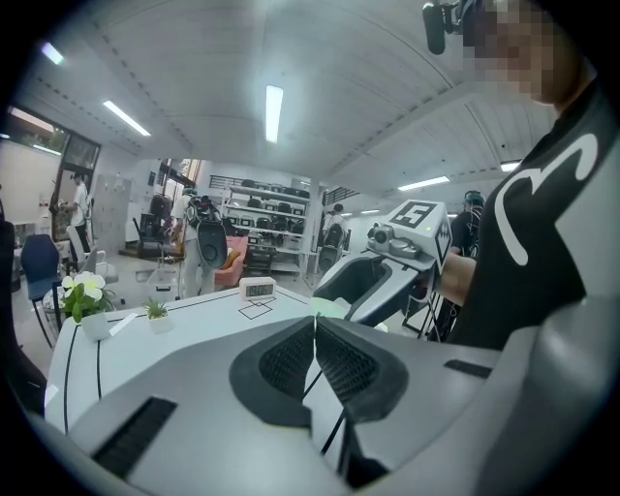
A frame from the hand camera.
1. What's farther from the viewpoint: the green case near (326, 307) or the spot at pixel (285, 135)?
The spot at pixel (285, 135)
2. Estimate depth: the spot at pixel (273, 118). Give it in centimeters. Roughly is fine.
156 centimeters
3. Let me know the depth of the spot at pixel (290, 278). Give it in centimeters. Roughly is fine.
335 centimeters
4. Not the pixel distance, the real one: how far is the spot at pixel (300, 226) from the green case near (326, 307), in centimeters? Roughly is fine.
360 centimeters
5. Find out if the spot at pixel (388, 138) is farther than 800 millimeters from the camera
Yes
